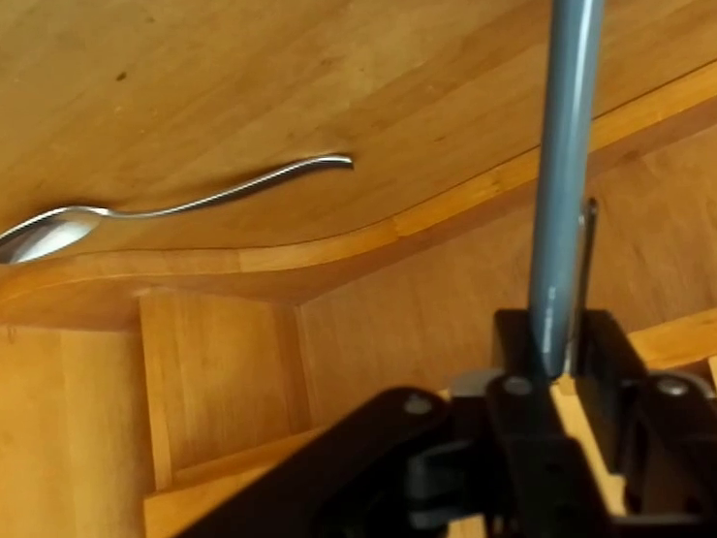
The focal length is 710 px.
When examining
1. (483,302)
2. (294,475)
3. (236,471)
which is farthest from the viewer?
(483,302)

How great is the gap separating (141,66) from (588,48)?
0.741 ft

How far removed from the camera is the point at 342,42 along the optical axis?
1.032 feet

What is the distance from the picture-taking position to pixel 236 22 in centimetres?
29.3

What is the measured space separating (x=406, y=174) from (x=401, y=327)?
0.467 ft

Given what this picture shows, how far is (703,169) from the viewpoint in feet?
1.35

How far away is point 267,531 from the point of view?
0.299 feet

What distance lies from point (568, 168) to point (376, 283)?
0.43 metres

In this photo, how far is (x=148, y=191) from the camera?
0.42m

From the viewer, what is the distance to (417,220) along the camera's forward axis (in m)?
0.50

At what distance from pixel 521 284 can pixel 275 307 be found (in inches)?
8.62

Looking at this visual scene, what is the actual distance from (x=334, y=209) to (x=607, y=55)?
0.21m

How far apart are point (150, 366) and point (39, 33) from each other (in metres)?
0.28

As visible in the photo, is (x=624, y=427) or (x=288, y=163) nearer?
(x=624, y=427)

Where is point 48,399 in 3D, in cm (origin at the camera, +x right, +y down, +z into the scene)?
(-23.0, 9.8, 55.3)

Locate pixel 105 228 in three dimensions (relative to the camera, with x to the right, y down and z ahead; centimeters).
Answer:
(-15.3, -2.5, 45.0)

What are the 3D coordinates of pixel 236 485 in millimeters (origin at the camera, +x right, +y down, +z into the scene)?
(-68, 122, 406)

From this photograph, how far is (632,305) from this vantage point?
0.43m

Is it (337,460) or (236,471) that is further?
(236,471)

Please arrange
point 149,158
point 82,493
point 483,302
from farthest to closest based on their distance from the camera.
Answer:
1. point 82,493
2. point 483,302
3. point 149,158

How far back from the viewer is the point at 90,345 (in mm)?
587

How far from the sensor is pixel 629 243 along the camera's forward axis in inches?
17.13

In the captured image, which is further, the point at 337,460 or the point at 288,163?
the point at 288,163
